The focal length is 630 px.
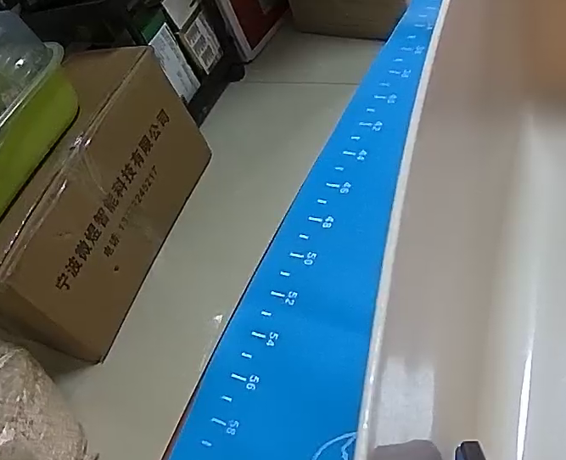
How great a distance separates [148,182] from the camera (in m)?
0.897

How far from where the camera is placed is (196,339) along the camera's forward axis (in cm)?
82.4

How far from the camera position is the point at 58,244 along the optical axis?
2.541 feet

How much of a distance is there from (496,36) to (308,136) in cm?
78.6

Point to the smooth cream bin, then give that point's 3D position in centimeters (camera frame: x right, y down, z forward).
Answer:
[424, 259], at (2.8, 0.6, 12.5)

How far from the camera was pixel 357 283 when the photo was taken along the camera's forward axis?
0.251 meters

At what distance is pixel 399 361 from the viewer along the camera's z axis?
0.108 m

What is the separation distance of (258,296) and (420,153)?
0.149 m

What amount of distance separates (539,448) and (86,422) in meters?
0.742

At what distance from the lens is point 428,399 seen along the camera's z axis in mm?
124

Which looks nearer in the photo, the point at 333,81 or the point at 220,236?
the point at 220,236

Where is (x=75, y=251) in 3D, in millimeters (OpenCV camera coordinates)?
(-272, 22, 799)

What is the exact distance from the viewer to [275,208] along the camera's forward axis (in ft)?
2.976

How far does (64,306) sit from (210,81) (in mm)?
475

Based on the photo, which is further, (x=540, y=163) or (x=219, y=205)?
(x=219, y=205)

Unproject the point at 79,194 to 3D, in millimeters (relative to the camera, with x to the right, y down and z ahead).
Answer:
(-266, -49, 794)

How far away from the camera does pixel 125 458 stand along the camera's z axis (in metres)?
0.759

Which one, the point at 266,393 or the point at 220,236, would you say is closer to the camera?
the point at 266,393
